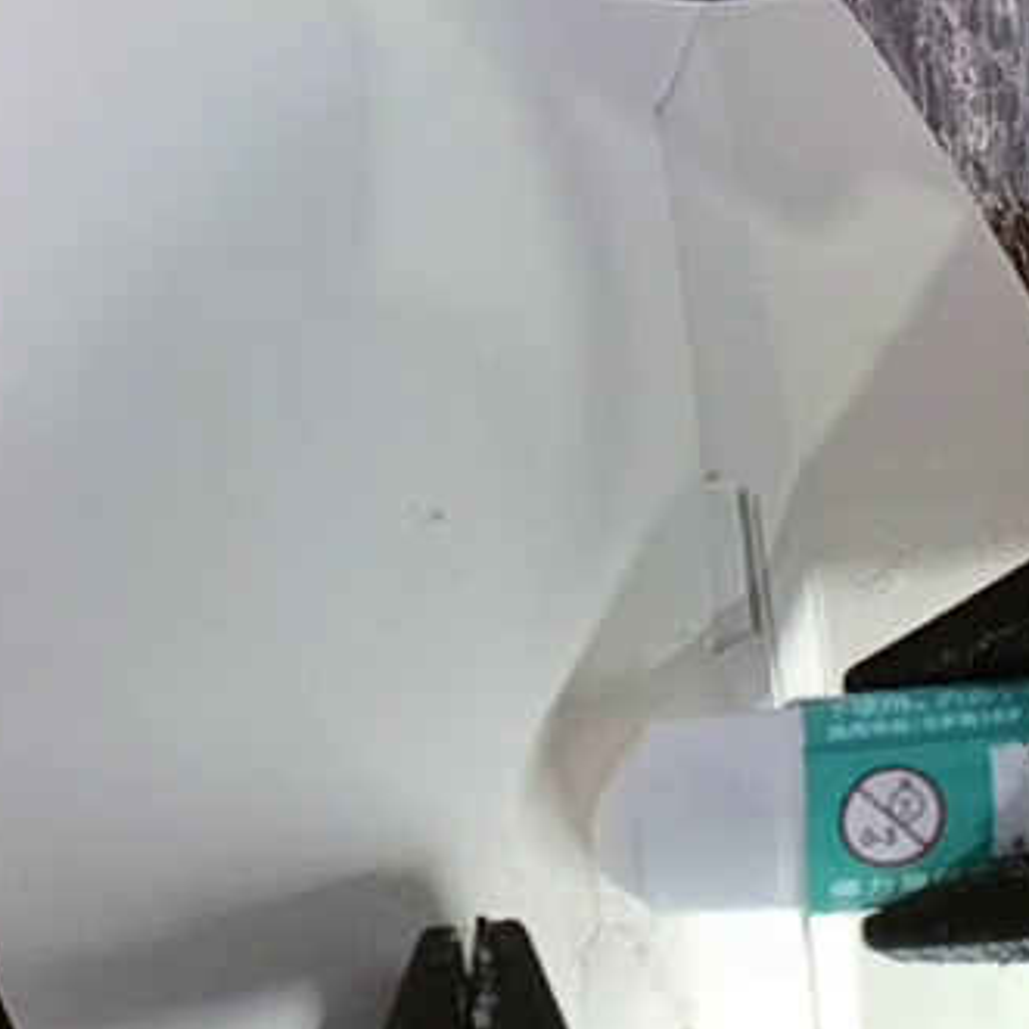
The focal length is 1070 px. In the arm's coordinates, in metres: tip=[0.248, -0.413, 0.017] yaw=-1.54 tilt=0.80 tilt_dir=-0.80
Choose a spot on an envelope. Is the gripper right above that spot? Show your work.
Envelope: at (374, 393)
Where the gripper would land: (447, 950)
Gap right in the picture ≈ -0.007 m
Gap up in the picture ≈ 0.055 m
Picture right, in the arm's axes = (cos(yaw), sin(yaw)) = (cos(-1.54), sin(-1.54)) = (0.031, -1.000)
Picture up, in the arm's axes = (-sin(yaw), cos(yaw)) = (1.000, 0.031)
Move = gap right × picture right + gap up × picture up = -0.007 × (0.031, -1.000) + 0.055 × (1.000, 0.031) = (0.055, 0.009) m
New position = tip + move = (0.248, -0.413) + (0.055, 0.009) = (0.303, -0.404) m
Distance to move = √(0.055² + 0.009²) = 0.056 m
Lined up (within 0.02 m)? 0.056 ≥ 0.02, so no
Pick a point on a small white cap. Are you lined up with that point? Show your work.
Small white cap: at (701, 822)
Where the gripper would land: (447, 950)
Gap right in the picture ≈ 0.017 m
Gap up in the picture ≈ 0.013 m
Picture right, in the arm's axes = (cos(yaw), sin(yaw)) = (cos(-1.54), sin(-1.54)) = (0.031, -1.000)
Picture up, in the arm's axes = (-sin(yaw), cos(yaw)) = (1.000, 0.031)
Move = gap right × picture right + gap up × picture up = 0.017 × (0.031, -1.000) + 0.013 × (1.000, 0.031) = (0.014, -0.017) m
New position = tip + move = (0.248, -0.413) + (0.014, -0.017) = (0.262, -0.430) m
Distance to move = √(0.014² + (-0.017)²) = 0.022 m
Lined up (within 0.02 m)? 0.022 ≥ 0.02, so no
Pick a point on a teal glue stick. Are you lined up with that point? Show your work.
Teal glue stick: at (825, 806)
Where the gripper would land: (447, 950)
Gap right in the picture ≈ 0.023 m
Gap up in the picture ≈ 0.015 m
Picture right, in the arm's axes = (cos(yaw), sin(yaw)) = (cos(-1.54), sin(-1.54)) = (0.031, -1.000)
Picture up, in the arm's axes = (-sin(yaw), cos(yaw)) = (1.000, 0.031)
Move = gap right × picture right + gap up × picture up = 0.023 × (0.031, -1.000) + 0.015 × (1.000, 0.031) = (0.016, -0.023) m
New position = tip + move = (0.248, -0.413) + (0.016, -0.023) = (0.264, -0.436) m
Distance to move = √(0.016² + (-0.023)²) = 0.028 m
Lined up (within 0.02 m)? 0.028 ≥ 0.02, so no
